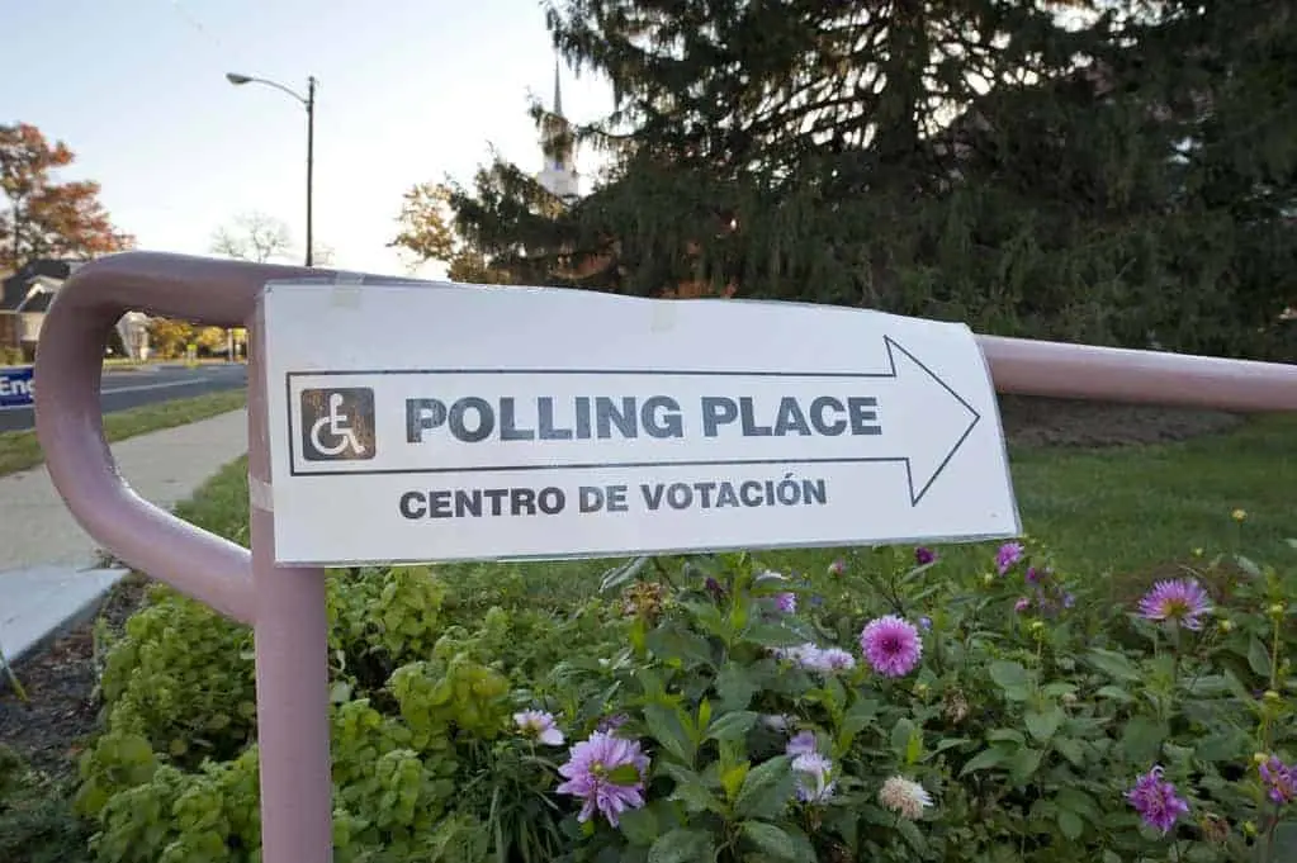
- breadth of the purple flower seen at [605, 777]: 7 centimetres
- the purple flower seen at [605, 777] depth (from camera): 91 centimetres
- the white directional sign seen at [618, 423] distance from viewpoint: 70 centimetres
- the white directional sign seen at [618, 423] len: 43 centimetres
